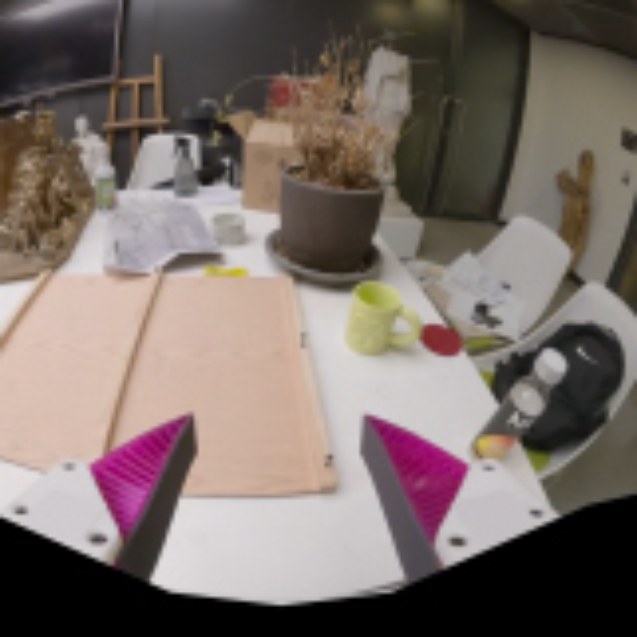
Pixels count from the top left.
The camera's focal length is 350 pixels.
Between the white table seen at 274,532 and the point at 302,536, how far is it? about 3.0 centimeters
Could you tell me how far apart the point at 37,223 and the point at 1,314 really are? about 25.3 centimeters
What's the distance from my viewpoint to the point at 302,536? about 32.2 centimeters
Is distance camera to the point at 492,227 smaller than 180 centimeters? no
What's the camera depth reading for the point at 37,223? about 58.8 centimeters
